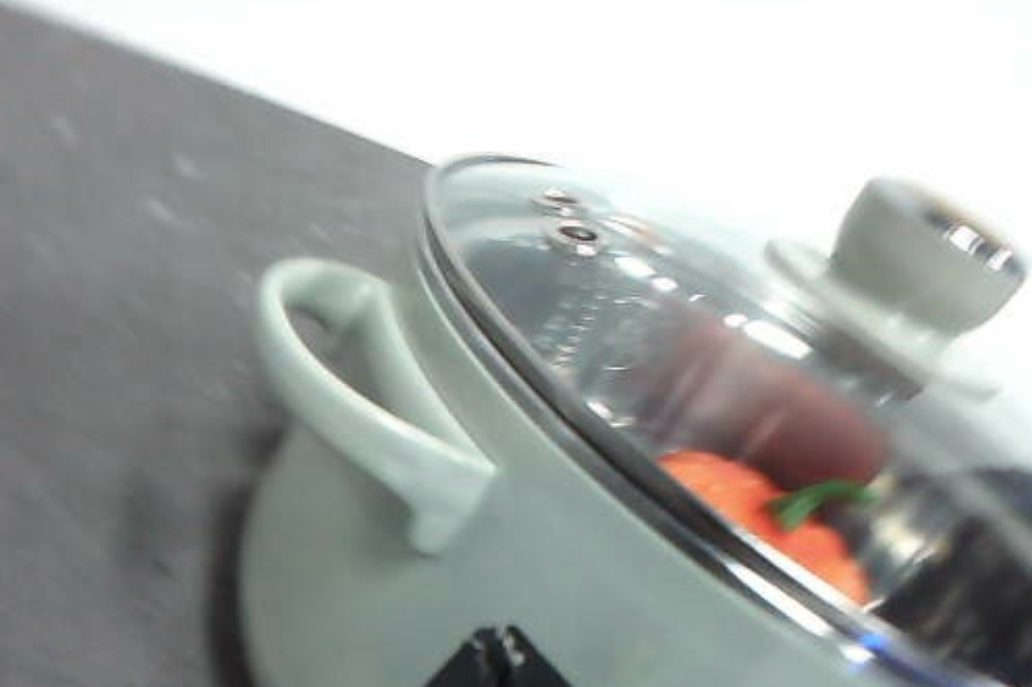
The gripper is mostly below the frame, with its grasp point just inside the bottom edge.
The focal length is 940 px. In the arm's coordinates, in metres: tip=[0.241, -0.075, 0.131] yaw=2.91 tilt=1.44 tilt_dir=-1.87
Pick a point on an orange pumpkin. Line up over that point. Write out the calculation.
Orange pumpkin: pixel (765, 513)
Going straight down, the gripper lands: below the image
Gap right in the image ≈ 0.104 m
Gap up in the image ≈ 0.145 m
Image right, in the arm's axes = (cos(yaw), sin(yaw)) = (cos(2.91), sin(2.91)) = (-0.973, 0.230)
Image up, in the arm's axes = (-sin(yaw), cos(yaw)) = (-0.230, -0.973)
Move = gap right · image right + gap up · image up = 0.104 · (-0.973, 0.230) + 0.145 · (-0.230, -0.973) = (-0.135, -0.117) m
New position = tip + move = (0.241, -0.075) + (-0.135, -0.117) = (0.106, -0.192) m
Distance to move = √((-0.135)² + (-0.117)²) = 0.179 m
Lined up before the move (within 0.02 m)? 0.179 ≥ 0.02, so no
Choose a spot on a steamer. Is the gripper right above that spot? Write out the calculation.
Steamer: pixel (505, 592)
Going straight down, the gripper lands: below the image
Gap right in the image ≈ 0.013 m
Gap up in the image ≈ 0.046 m
Image right, in the arm's axes = (cos(yaw), sin(yaw)) = (cos(2.91), sin(2.91)) = (-0.973, 0.230)
Image up, in the arm's axes = (-sin(yaw), cos(yaw)) = (-0.230, -0.973)
Move = gap right · image right + gap up · image up = 0.013 · (-0.973, 0.230) + 0.046 · (-0.230, -0.973) = (-0.023, -0.042) m
New position = tip + move = (0.241, -0.075) + (-0.023, -0.042) = (0.218, -0.117) m
Distance to move = √((-0.023)² + (-0.042)²) = 0.048 m
Lined up (within 0.02 m)? 0.048 ≥ 0.02, so no
